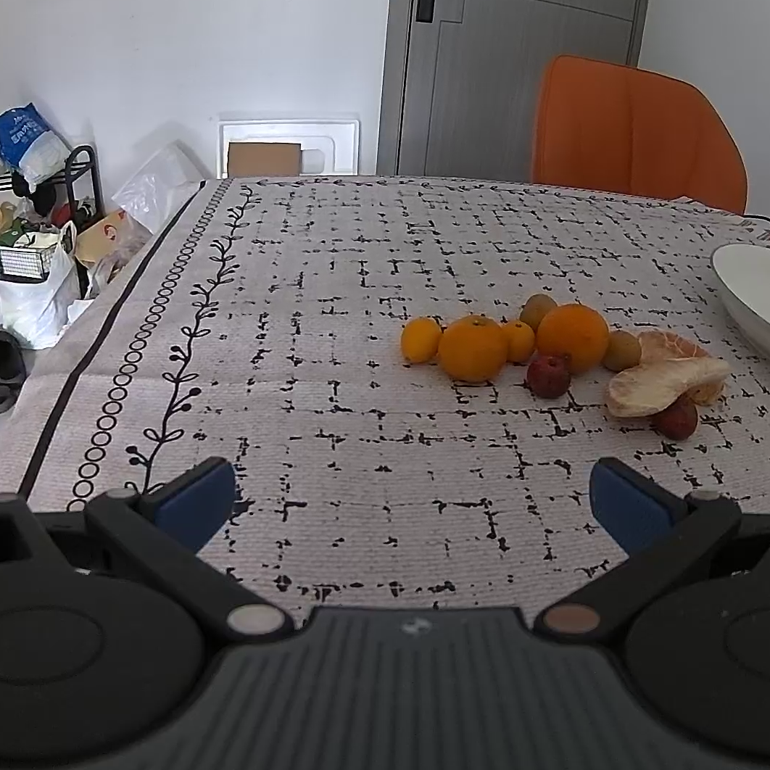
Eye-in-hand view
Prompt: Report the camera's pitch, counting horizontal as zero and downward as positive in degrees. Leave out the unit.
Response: 40

